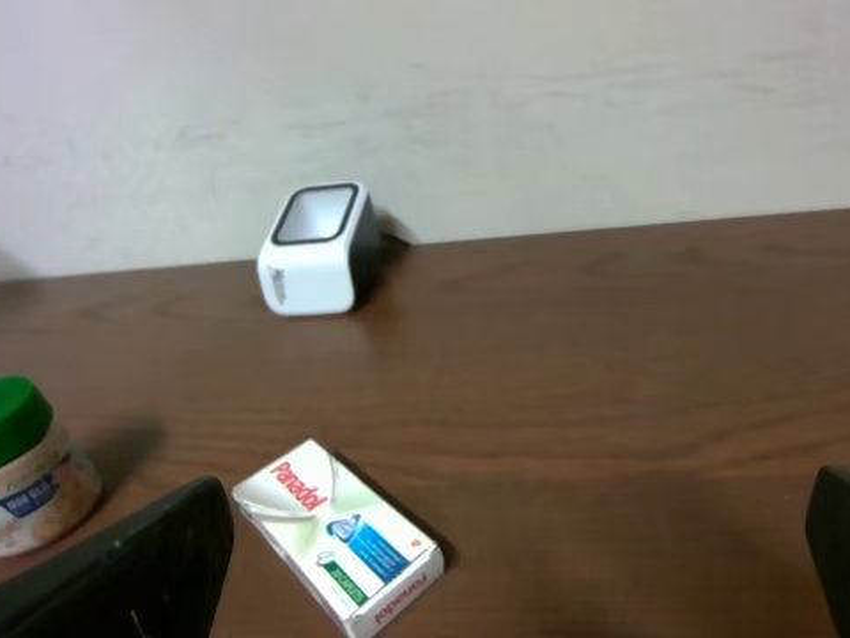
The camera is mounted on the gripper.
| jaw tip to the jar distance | 338 mm |
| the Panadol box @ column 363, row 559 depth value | 261 mm |
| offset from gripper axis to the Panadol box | left 67 mm and down 137 mm |
